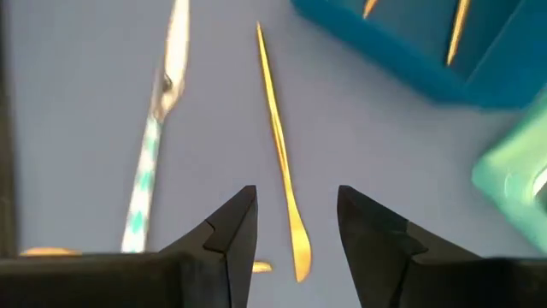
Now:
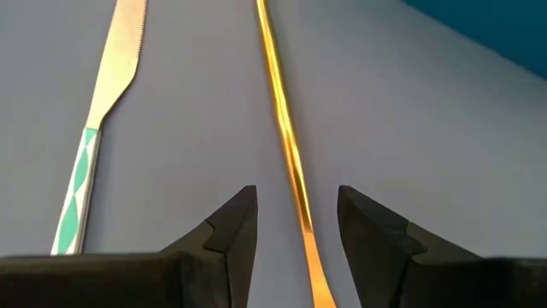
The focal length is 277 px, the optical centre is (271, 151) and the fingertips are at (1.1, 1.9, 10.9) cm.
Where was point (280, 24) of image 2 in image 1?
[272, 50]
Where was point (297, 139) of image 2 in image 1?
[284, 137]
